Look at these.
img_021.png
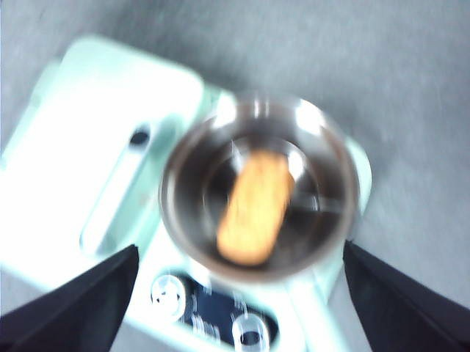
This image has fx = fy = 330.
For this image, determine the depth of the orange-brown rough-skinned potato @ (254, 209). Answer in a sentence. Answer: The z-distance from the camera to the orange-brown rough-skinned potato @ (254, 209) is 25.3 cm.
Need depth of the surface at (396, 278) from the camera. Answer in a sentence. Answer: The surface at (396, 278) is at a depth of 9.2 cm.
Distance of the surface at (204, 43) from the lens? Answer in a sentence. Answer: Seen from the camera, the surface at (204, 43) lies at a depth of 42.6 cm.
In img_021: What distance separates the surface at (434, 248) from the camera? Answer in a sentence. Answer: In camera coordinates, the surface at (434, 248) has a depth of 36.3 cm.
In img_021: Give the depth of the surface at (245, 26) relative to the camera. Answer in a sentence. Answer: From the lens, the surface at (245, 26) is about 42.4 cm away.
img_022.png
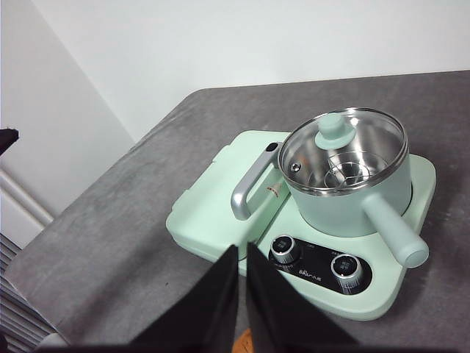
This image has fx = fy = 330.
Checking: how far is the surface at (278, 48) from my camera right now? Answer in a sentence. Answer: The camera's distance to the surface at (278, 48) comes out to 86.3 cm.
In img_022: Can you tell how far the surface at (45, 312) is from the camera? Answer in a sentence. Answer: Seen from the camera, the surface at (45, 312) lies at a depth of 62.2 cm.
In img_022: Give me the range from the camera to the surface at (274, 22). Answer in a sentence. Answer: From where the picture was taken, the surface at (274, 22) is about 81.5 cm away.
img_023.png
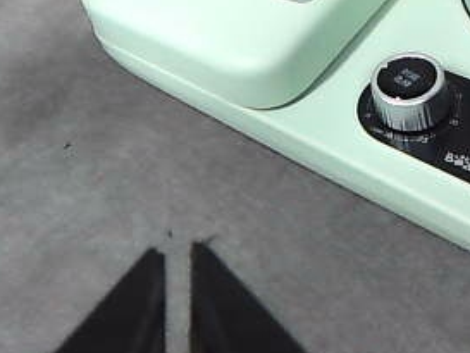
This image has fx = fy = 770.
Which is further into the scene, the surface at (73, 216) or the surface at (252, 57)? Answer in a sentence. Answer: As for the surface at (73, 216) and the surface at (252, 57), the farther away is the surface at (73, 216).
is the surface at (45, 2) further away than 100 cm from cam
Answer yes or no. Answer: No
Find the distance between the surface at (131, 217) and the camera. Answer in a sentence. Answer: The estimated depth of the surface at (131, 217) from the camera is 45.6 cm.
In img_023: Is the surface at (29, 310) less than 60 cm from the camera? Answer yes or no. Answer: Yes
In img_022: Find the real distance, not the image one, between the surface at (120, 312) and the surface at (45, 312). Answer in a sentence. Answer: Going straight from the surface at (120, 312) to the surface at (45, 312) covers 18.4 cm.
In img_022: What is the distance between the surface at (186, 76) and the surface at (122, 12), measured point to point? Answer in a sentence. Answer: Taking depth into account, the surface at (186, 76) and the surface at (122, 12) are 27.2 cm apart.
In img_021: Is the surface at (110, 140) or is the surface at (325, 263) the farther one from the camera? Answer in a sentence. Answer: Checking the surface at (110, 140) against the surface at (325, 263), the farther from the camera turns out to be the surface at (110, 140).
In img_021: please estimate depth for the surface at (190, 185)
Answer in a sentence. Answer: The surface at (190, 185) is at a depth of 26.5 cm.
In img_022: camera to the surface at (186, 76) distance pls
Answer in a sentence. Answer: The z-distance from the camera to the surface at (186, 76) is 113.3 cm.
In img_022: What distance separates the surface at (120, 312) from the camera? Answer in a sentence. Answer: The surface at (120, 312) is at a depth of 55.2 cm.
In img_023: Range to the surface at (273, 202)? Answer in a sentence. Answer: Along the camera's viewing axis, the surface at (273, 202) is 43.5 cm out.
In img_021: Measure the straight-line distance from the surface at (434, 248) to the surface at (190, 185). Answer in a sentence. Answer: The estimated distance from the surface at (190, 185) to the surface at (434, 248) is 28.0 cm.
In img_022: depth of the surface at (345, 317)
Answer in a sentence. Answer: The surface at (345, 317) is at a depth of 37.2 cm.
